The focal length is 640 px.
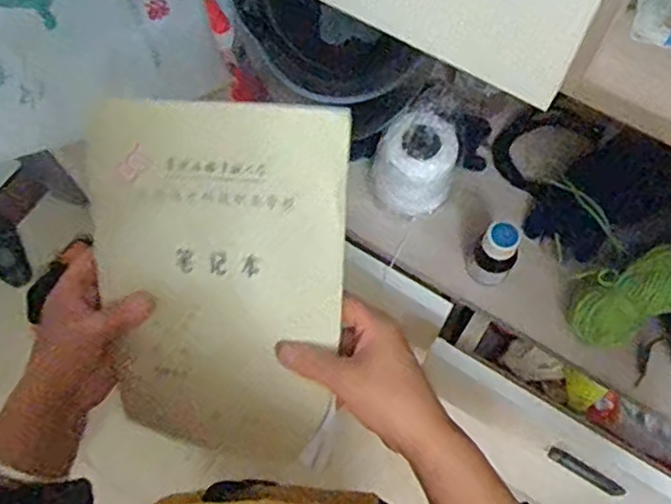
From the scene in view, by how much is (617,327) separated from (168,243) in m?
0.396

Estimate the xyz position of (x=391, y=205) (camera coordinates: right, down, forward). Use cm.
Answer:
(5.7, -4.7, 65.5)

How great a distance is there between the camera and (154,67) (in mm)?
690

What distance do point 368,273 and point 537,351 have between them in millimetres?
215

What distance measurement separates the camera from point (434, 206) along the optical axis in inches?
25.44

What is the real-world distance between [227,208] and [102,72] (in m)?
0.325

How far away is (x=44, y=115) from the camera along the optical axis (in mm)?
670

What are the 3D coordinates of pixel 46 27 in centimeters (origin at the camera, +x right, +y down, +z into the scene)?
(-29.8, -23.2, 66.2)

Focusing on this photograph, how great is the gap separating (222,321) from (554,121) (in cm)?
43.2

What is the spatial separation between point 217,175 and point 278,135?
0.051 meters

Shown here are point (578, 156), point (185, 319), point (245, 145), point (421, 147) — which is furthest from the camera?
point (578, 156)

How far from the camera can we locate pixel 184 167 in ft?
1.426

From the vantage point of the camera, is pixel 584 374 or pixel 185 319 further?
pixel 584 374

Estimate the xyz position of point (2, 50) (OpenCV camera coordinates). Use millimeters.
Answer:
(-337, -204, 650)

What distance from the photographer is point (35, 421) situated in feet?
1.550

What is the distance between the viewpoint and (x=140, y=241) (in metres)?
0.459

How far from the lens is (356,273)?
66.8 centimetres

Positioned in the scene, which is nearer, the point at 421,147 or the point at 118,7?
the point at 421,147

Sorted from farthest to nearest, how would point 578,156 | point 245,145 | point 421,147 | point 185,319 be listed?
point 578,156, point 421,147, point 185,319, point 245,145

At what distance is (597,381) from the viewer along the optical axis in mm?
704

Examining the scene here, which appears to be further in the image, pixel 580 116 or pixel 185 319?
pixel 580 116

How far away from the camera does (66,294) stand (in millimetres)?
475
